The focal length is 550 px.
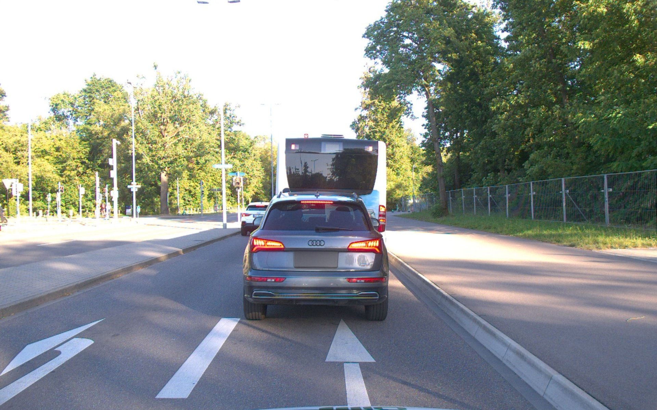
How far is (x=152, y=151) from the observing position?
236 feet

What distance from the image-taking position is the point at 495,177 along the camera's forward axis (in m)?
36.5

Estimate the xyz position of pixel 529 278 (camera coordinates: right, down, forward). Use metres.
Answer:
(3.36, 1.26, 9.51)

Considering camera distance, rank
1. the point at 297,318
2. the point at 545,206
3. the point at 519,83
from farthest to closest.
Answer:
1. the point at 519,83
2. the point at 545,206
3. the point at 297,318

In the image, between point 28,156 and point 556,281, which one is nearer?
point 556,281

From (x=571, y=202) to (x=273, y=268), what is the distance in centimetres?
2201

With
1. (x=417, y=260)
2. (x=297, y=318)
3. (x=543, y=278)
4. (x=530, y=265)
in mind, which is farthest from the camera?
(x=417, y=260)

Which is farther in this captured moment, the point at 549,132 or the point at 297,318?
the point at 549,132

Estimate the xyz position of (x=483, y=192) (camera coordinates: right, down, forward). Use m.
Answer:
(10.81, -0.64, 39.93)

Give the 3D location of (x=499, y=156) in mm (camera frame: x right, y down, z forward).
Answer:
(10550, -2767, 35203)

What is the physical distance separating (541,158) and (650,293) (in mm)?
21591

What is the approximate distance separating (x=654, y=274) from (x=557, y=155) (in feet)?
64.6

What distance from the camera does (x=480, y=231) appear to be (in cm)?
2290

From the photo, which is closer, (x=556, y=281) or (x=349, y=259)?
(x=349, y=259)

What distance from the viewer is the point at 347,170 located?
12421 millimetres

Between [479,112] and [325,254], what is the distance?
3499cm

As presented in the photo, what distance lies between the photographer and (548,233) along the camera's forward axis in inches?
723

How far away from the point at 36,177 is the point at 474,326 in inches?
3090

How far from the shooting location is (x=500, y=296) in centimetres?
794

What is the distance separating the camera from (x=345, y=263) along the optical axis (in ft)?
21.5

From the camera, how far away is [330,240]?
258 inches

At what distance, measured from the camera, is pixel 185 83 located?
6787 centimetres

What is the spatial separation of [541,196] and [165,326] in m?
24.6
